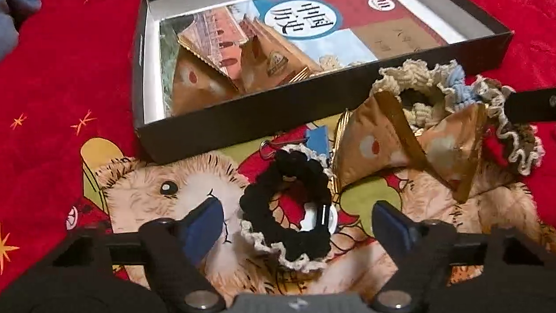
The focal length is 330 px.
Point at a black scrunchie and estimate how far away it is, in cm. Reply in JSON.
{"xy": [290, 164], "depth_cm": 17.2}
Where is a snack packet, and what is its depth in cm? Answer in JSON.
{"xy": [373, 137], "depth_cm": 18.1}
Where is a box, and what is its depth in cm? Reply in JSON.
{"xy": [476, 40], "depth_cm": 23.6}
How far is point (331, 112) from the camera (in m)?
0.228
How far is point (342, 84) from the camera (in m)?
0.214
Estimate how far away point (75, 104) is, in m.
0.241
